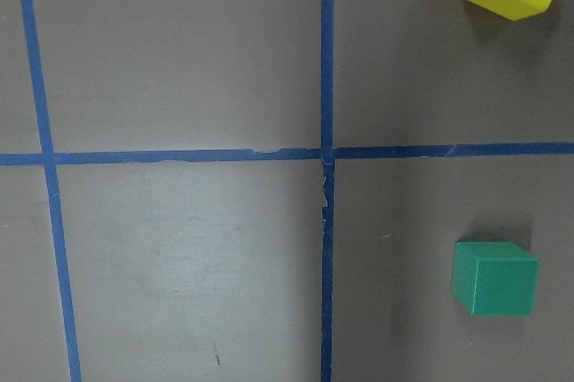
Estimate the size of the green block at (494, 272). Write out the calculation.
Real size ≈ 6.4 cm
Endpoints: (493, 315), (495, 241)
Size in pixels = √((495 - 493)² + (315 - 241)²) = 74 px
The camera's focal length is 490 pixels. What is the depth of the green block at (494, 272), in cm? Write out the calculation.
Distance = focal length · real size / size in pixels = 490 · 6.4 / 74 = 42.4 cm
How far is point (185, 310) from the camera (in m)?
0.458
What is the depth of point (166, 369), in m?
0.474
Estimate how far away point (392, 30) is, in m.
0.393
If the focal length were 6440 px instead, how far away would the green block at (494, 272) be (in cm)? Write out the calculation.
Distance = focal length · real size / size in pixels = 6440 · 6.4 / 74 = 557.0 cm
